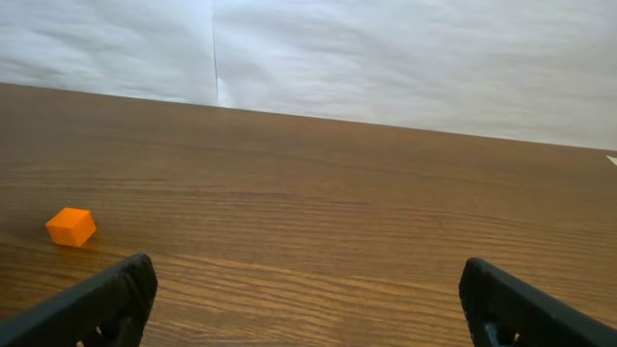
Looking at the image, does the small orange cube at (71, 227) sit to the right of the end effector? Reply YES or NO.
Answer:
NO
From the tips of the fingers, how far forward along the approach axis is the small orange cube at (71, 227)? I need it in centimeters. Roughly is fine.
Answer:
Approx. 16 centimeters.
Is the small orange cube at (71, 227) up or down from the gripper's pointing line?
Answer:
Down.
